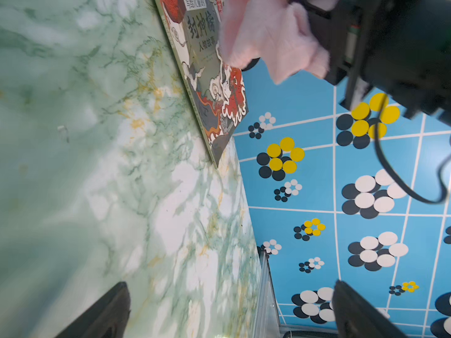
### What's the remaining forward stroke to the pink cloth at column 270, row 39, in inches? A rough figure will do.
5 inches.

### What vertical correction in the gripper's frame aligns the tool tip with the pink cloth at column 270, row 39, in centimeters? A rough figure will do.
10 centimeters up.

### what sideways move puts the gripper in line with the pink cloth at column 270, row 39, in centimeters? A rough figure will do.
4 centimeters right.

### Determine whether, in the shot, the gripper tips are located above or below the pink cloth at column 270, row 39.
Below.

